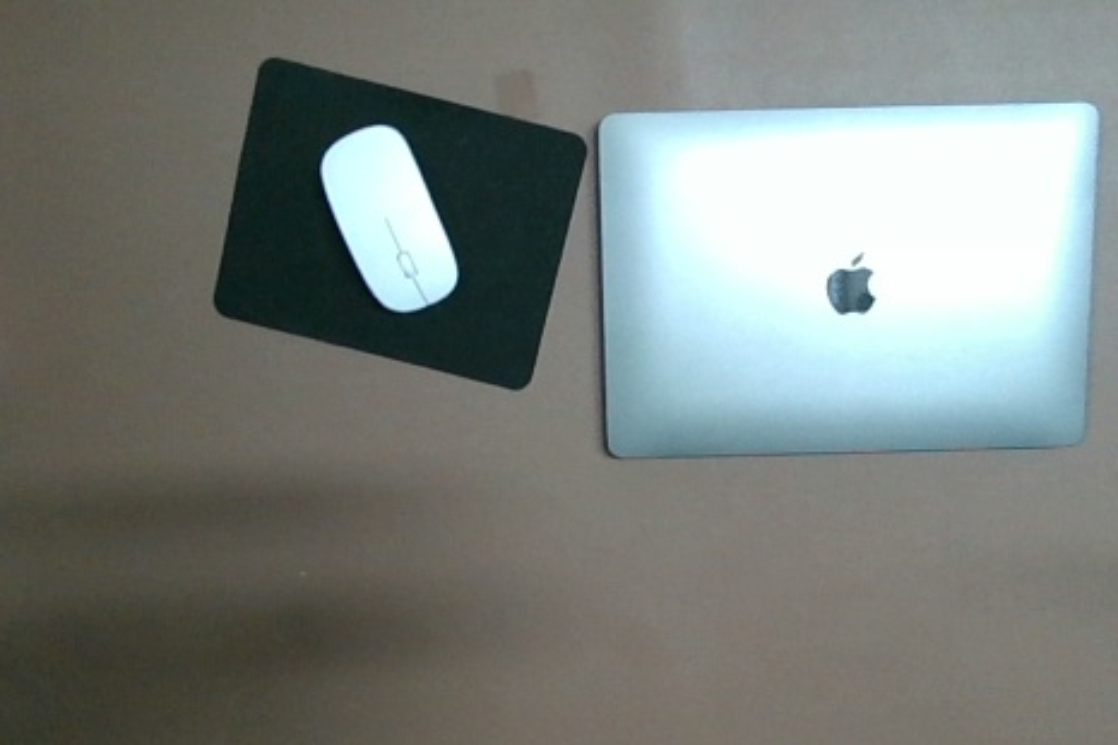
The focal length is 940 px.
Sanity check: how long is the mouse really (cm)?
11.1 cm.
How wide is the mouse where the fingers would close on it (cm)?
5.6 cm.
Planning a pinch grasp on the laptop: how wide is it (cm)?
20.9 cm.
